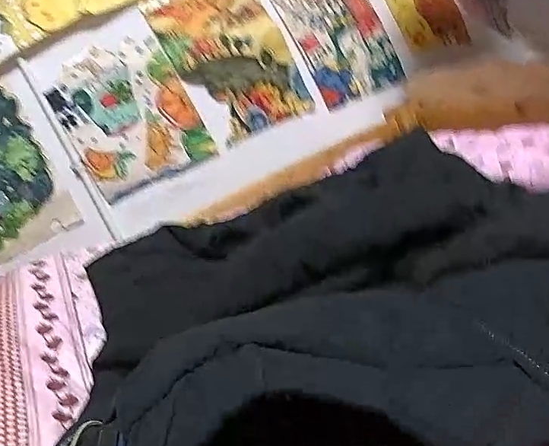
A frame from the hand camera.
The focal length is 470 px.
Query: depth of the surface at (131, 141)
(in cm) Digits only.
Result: 94.4
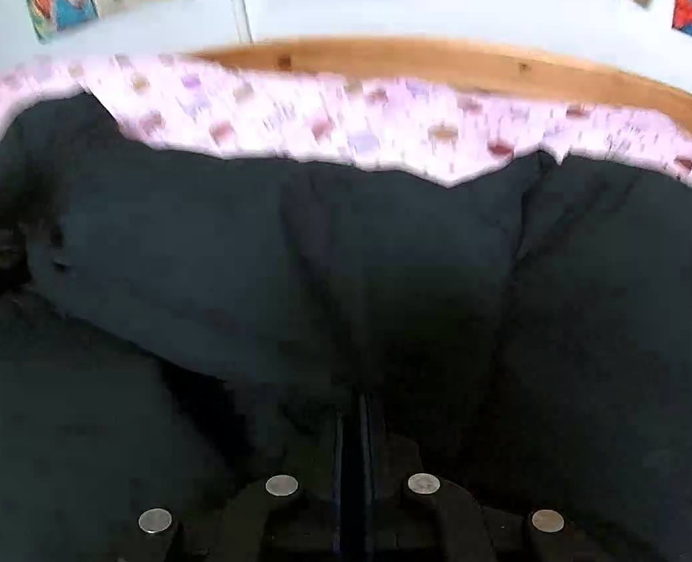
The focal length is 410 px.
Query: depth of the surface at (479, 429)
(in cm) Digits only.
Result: 12.6
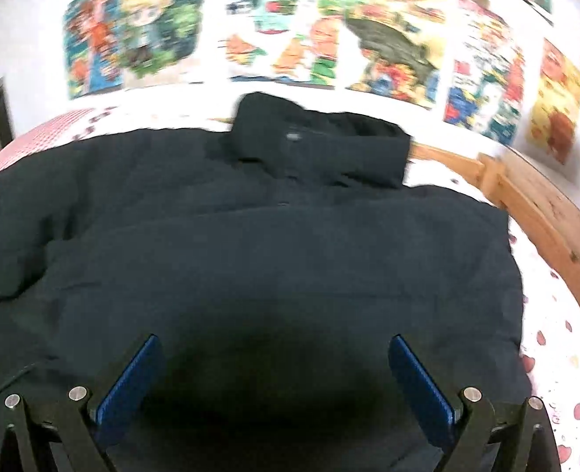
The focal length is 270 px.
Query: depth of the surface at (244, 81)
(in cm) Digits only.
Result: 58.3
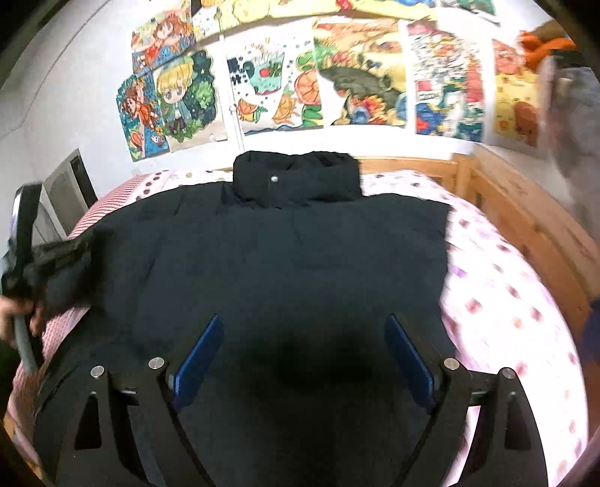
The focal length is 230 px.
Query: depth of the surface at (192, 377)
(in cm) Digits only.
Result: 7.1
